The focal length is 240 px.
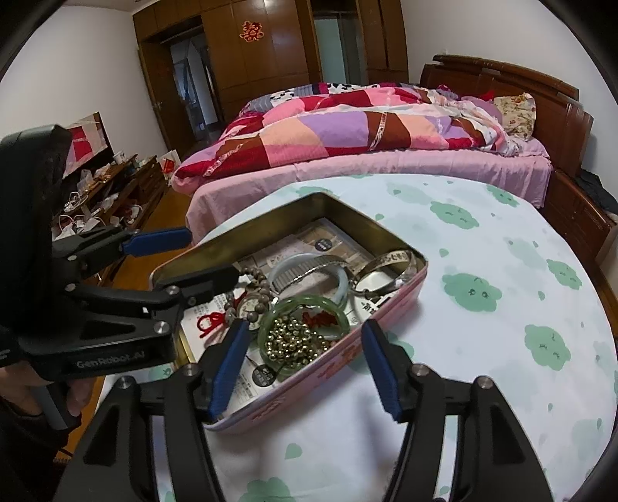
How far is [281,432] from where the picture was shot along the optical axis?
134 mm

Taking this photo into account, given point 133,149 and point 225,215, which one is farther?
point 133,149

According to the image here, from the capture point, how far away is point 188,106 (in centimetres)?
313.2

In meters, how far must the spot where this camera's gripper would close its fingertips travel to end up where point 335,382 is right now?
0.063

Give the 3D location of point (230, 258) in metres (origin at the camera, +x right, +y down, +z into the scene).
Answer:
(-0.075, -0.006, 0.239)

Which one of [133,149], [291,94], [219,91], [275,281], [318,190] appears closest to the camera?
[275,281]

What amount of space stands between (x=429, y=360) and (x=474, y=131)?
3.956 feet

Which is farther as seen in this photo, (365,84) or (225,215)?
(365,84)

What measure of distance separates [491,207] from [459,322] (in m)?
0.206

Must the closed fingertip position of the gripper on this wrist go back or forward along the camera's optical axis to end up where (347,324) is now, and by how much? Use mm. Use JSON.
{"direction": "forward", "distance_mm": 36}

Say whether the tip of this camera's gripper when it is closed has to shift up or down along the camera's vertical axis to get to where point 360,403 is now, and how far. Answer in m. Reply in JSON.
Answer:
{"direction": "down", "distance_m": 0.062}

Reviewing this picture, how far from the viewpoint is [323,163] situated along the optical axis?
768 mm

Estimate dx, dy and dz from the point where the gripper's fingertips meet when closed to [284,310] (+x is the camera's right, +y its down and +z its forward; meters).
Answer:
(-0.014, -0.002, 0.044)

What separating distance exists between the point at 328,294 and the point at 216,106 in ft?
15.557

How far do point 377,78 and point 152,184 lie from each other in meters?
3.042

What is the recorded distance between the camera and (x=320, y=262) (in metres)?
0.208

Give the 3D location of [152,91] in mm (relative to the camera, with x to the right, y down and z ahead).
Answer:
(-1984, -2298, 2041)

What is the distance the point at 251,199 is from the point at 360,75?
3.019 m

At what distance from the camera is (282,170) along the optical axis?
0.768m

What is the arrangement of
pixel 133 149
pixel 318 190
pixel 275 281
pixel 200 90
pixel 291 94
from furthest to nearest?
pixel 200 90 → pixel 133 149 → pixel 291 94 → pixel 318 190 → pixel 275 281

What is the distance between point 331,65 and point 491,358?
4.175 m

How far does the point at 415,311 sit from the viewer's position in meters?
0.187

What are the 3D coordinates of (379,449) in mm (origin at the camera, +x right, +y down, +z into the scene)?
(52, 124, 116)

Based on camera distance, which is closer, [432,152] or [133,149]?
[432,152]

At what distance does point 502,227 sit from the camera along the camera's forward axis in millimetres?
226

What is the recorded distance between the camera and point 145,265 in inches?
50.24

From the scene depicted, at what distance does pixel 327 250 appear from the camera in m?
0.251
